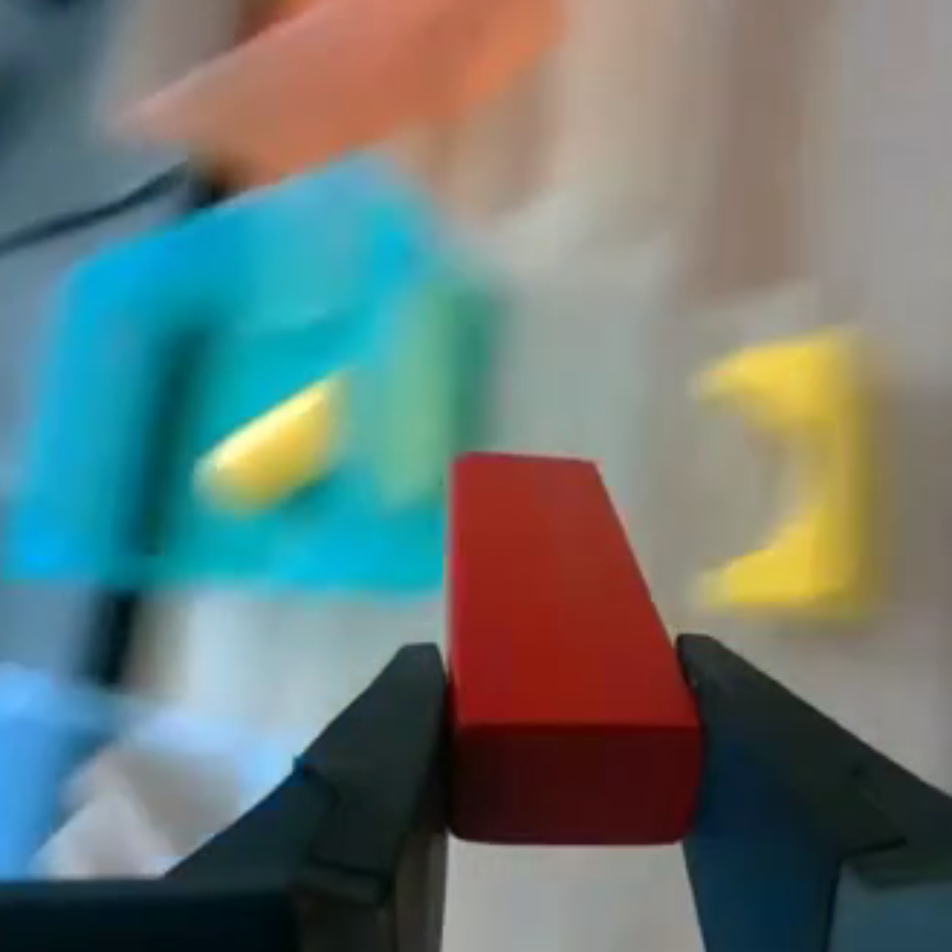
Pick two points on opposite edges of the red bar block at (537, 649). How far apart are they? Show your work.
Physical size ~ 2.4 cm
Opposite edges: (449, 649), (672, 649)
Size in pixels = 672 - 449 = 223 px
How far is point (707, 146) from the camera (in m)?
0.274
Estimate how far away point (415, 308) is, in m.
0.275
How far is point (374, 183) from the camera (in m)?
0.267
